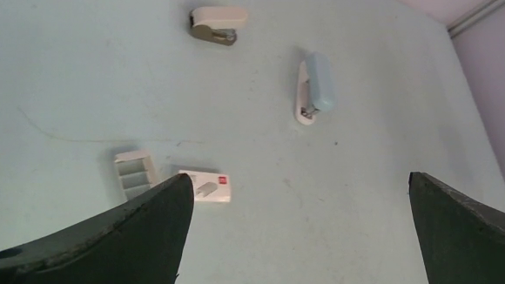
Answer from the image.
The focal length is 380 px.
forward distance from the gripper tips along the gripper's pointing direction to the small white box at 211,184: 0.121 meters.
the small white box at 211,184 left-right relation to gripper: Left.
